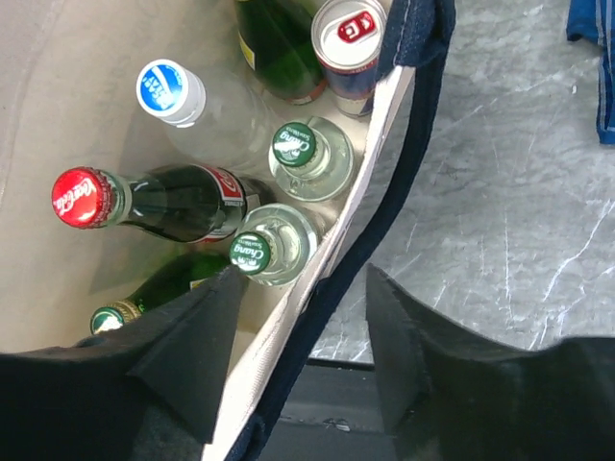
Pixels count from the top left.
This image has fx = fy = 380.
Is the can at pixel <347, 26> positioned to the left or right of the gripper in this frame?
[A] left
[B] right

[B]

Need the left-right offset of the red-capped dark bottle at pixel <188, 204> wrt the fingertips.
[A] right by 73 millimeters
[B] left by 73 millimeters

[B]

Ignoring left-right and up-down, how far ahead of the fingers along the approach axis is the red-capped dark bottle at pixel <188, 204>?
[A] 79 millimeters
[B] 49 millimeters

[A]

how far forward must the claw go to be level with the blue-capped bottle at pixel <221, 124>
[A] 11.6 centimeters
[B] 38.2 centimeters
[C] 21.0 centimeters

[A]

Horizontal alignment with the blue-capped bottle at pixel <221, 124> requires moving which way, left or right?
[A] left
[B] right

[A]

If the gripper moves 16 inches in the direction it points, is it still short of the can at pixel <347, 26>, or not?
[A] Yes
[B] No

[B]

